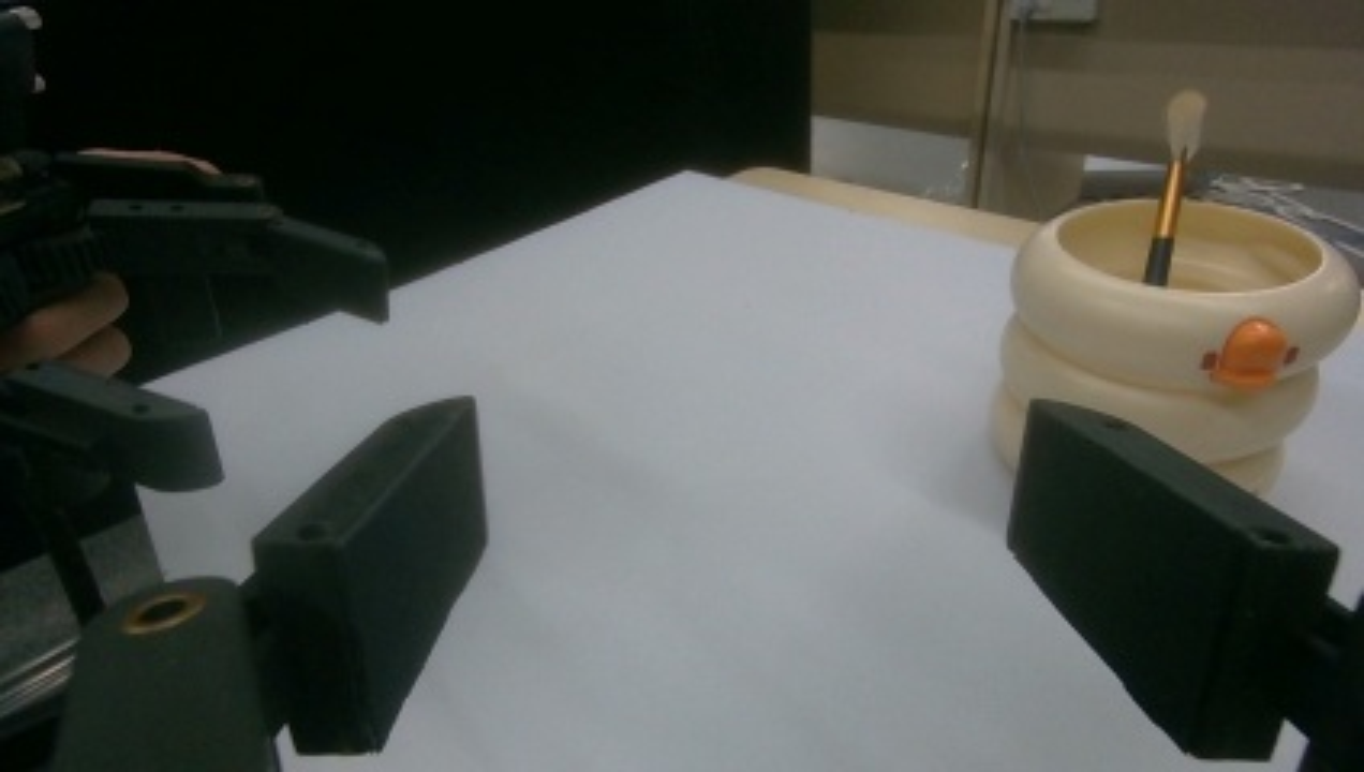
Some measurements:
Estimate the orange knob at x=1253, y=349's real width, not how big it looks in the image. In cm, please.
1.8 cm
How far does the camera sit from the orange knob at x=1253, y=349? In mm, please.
208 mm
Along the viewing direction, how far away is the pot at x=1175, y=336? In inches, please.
8.5 in
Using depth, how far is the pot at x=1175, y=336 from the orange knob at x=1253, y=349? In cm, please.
2.0 cm
